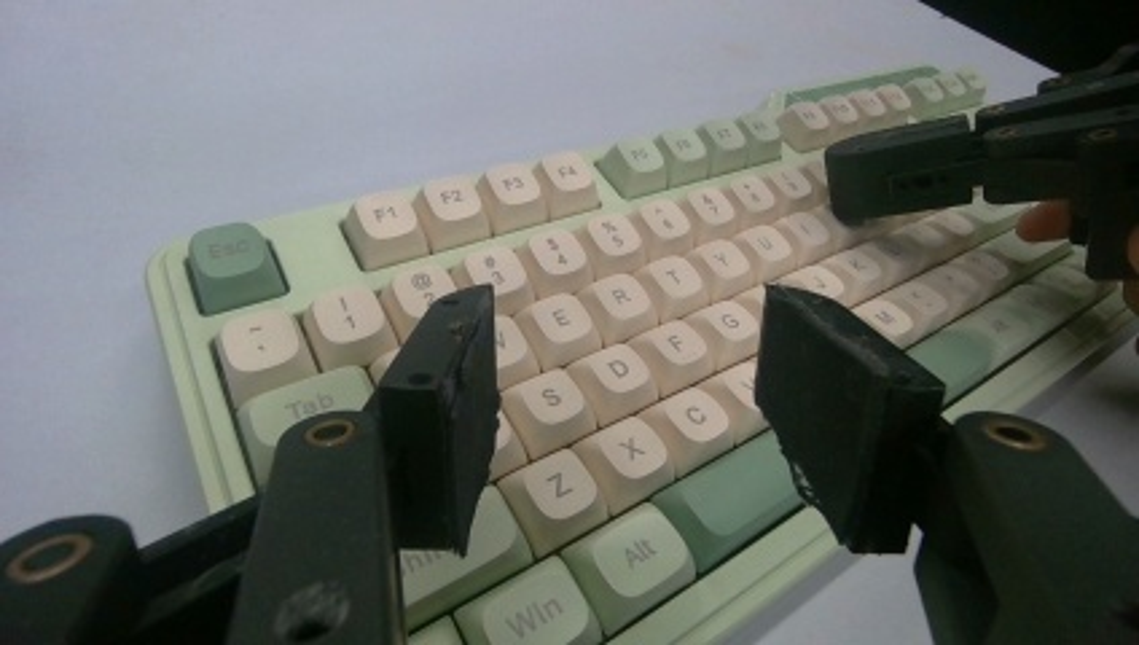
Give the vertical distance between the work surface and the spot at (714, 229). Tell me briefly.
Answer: It's 1.3in up.
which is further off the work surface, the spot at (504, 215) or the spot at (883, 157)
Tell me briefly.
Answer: It's the spot at (883, 157).
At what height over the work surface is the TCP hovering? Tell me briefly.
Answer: The tips are 2.3in up.
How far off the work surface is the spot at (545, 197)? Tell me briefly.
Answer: It's 1.3in up.
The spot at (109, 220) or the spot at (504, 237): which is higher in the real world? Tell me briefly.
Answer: It's the spot at (504, 237).
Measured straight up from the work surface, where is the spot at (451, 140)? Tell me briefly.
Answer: Its height is 0.0in.
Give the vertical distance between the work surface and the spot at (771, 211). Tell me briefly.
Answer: Its height is 1.3in.
